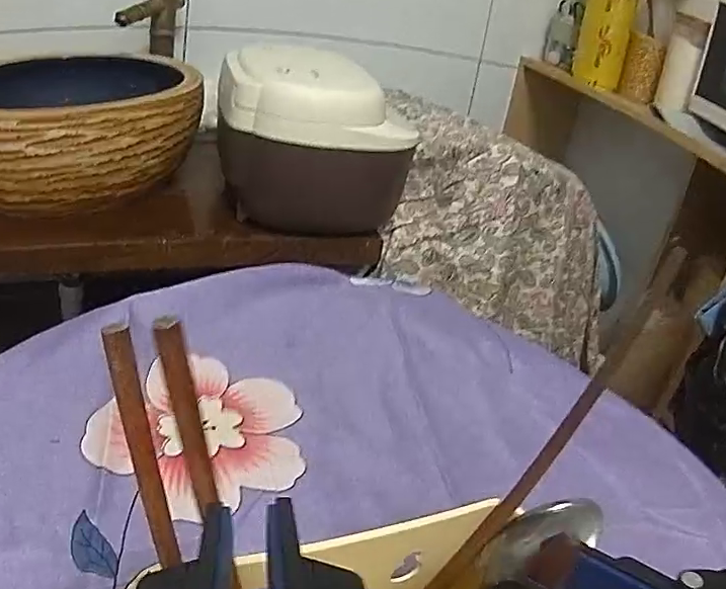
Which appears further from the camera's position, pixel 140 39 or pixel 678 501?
pixel 140 39

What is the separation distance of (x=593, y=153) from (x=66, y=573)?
1.334 metres

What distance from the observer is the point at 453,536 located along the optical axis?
0.755 feet

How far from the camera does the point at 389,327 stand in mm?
579

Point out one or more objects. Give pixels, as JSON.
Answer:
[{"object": "brown chopstick", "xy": [182, 419]}]

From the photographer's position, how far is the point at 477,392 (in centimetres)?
53.1

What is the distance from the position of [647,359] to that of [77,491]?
108.3 centimetres

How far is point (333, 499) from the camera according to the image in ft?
1.325

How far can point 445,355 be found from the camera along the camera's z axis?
562 mm

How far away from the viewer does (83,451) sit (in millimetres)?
386

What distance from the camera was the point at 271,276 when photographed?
0.598m

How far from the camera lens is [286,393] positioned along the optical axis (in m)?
0.482

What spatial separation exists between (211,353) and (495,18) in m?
1.011

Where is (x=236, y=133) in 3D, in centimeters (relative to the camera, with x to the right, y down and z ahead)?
(-13.7, -18.4, 67.6)

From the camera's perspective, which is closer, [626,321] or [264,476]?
[264,476]

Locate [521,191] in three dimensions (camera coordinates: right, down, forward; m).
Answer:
(0.219, -0.141, 0.823)

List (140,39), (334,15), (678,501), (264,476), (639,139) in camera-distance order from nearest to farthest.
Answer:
1. (264,476)
2. (678,501)
3. (140,39)
4. (334,15)
5. (639,139)

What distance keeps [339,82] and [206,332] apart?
331mm
